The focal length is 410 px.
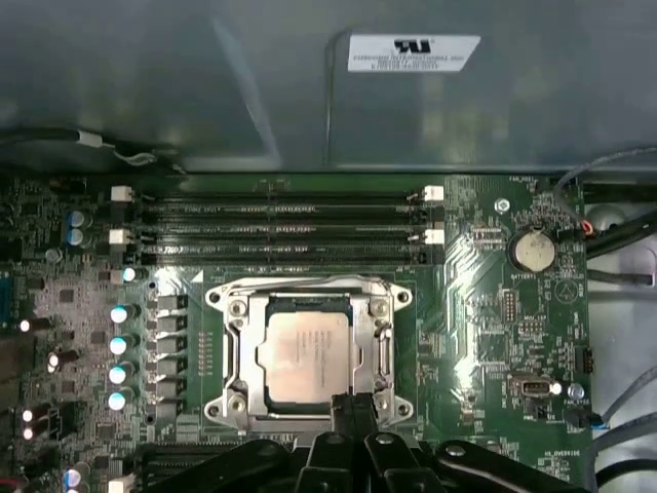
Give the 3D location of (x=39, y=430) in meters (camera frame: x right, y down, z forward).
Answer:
(-0.135, 0.085, 0.190)

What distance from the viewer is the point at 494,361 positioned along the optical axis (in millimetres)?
205

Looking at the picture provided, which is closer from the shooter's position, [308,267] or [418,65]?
[418,65]

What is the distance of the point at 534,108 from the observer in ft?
0.437

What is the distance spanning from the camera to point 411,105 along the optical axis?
13.0 centimetres

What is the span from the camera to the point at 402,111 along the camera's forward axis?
0.136 metres

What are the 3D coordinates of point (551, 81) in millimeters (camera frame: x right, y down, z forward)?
(64, -48, 115)

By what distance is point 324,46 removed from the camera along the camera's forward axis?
99 millimetres

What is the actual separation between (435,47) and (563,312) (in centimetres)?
16.5

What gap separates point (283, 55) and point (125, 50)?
40 mm

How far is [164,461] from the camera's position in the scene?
195 millimetres

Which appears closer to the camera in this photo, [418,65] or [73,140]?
[418,65]

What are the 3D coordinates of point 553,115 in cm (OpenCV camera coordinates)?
(7.8, -4.7, 13.9)

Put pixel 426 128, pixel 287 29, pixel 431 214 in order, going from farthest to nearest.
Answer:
pixel 431 214
pixel 426 128
pixel 287 29

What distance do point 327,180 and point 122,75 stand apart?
0.111 metres

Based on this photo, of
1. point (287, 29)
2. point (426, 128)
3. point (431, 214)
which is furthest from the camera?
point (431, 214)

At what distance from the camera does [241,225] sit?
20.4cm

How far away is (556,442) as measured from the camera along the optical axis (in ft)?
0.666

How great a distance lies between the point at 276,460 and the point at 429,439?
12.6 cm

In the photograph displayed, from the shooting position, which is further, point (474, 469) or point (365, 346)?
point (365, 346)

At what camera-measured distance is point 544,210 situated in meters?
0.209

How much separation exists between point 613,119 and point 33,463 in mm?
279

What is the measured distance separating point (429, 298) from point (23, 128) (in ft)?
0.611
